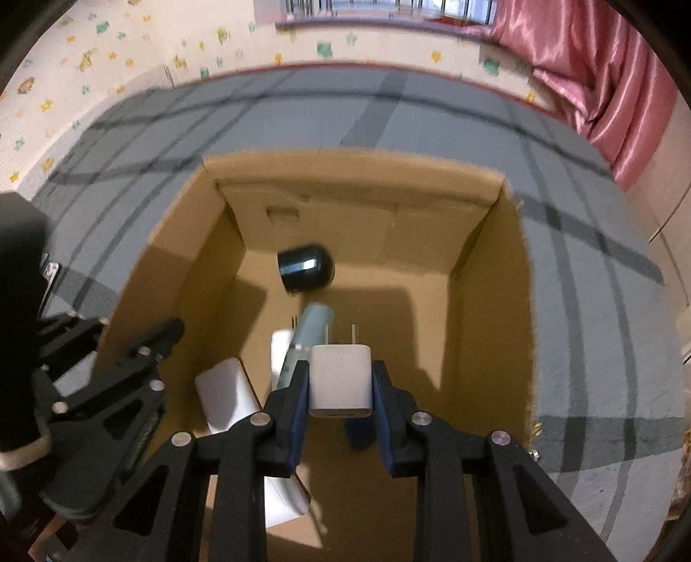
Question: Work out how far the surface at (395, 206) is from the surface at (215, 284). Give it in cm. Roughly is fine.
Answer: 16

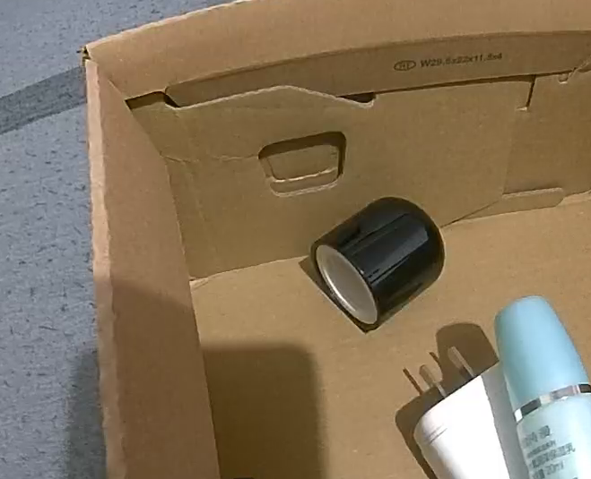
Question: Work out how far the surface at (11, 354) is from the surface at (109, 69). Give it in cm. Roughly is fine.
Answer: 13

